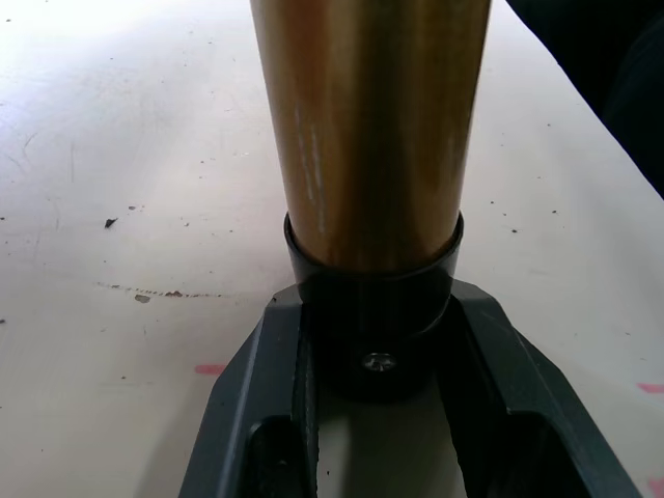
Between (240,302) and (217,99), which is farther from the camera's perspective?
(217,99)

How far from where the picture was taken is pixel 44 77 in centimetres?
20.6

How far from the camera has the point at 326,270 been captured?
0.065 m

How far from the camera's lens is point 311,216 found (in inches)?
2.40

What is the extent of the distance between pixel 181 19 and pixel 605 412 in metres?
0.298

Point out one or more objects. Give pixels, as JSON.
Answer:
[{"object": "bronze cylinder", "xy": [368, 125]}]

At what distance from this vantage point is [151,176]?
0.147 meters

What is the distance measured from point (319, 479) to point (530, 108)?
17.0 cm

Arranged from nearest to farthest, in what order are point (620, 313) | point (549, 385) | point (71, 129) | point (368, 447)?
point (549, 385)
point (368, 447)
point (620, 313)
point (71, 129)

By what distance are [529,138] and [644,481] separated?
0.123 metres

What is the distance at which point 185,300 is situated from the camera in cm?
10.8

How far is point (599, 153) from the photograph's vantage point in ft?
0.497

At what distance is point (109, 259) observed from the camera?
0.395 feet

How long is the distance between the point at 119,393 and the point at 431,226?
7.8 cm

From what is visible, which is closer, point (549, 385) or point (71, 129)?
point (549, 385)

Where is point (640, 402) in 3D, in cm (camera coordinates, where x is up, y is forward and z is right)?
(-3.3, 8.7, 6.6)

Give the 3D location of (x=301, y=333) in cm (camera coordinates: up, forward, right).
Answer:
(-1.4, 6.9, -0.6)

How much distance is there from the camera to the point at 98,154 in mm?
159
